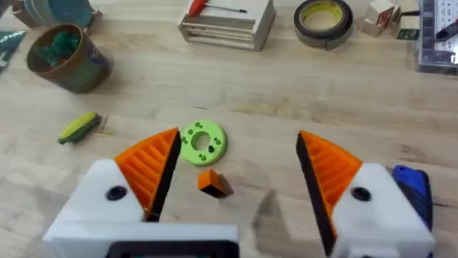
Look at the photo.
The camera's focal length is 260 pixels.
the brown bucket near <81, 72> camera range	57.1 centimeters
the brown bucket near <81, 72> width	16.0 centimeters
